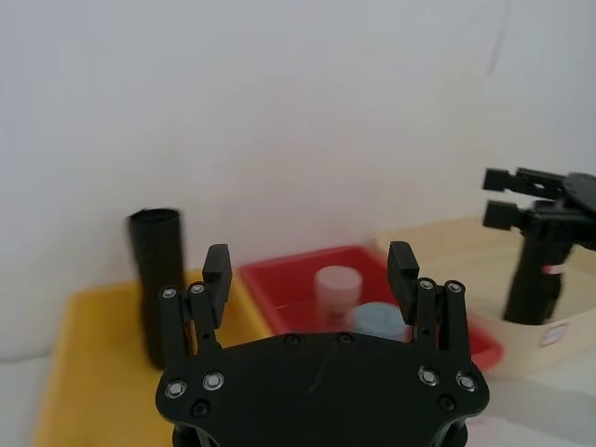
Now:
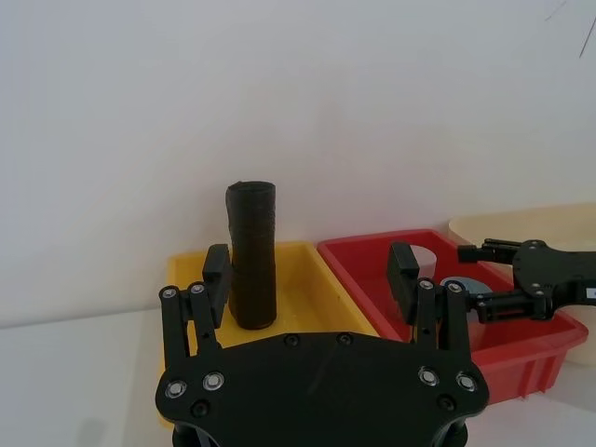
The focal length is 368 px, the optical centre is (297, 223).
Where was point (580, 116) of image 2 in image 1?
[491, 133]
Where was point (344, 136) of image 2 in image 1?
[261, 154]
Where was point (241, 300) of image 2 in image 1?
[151, 339]
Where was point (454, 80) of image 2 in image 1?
[373, 97]
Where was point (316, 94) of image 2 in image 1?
[228, 110]
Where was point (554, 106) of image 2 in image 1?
[468, 123]
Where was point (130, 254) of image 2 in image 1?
[18, 293]
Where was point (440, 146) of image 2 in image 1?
[362, 163]
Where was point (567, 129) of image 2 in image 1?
[481, 145]
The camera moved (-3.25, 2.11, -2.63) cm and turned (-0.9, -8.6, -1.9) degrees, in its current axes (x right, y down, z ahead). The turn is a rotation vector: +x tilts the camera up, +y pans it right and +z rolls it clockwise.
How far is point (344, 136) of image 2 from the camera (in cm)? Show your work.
In image 1: (261, 154)
Lens distortion: small
Corrected for the turn = (261, 154) rotated by (0.9, 8.6, 1.9) degrees = (319, 148)
Shift in x = 319 − 344 = -25 px
Pixels from centre = 319 − 297 = 22 px
Depth = (focal length × move right − pixels from centre × move ahead) ÷ shift = (368 × (-3.25) − 22 × (-2.63)) ÷ (-25) = (-1196 − (-57.86)) ÷ (-25) = -1138.14 ÷ (-25) = 45.5 cm
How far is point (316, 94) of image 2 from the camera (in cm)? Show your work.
In image 1: (228, 110)
Lens distortion: small
Corrected for the turn = (228, 110) rotated by (0.9, 8.6, 1.9) degrees = (288, 104)
Shift in x = 288 − 316 = -28 px
Pixels from centre = 288 − 297 = -9 px
Depth = (focal length × move right − pixels from centre × move ahead) ÷ shift = (368 × (-3.25) − (-9) × (-2.63)) ÷ (-28) = (-1196 − 23.67) ÷ (-28) = -1219.67 ÷ (-28) = 43.6 cm
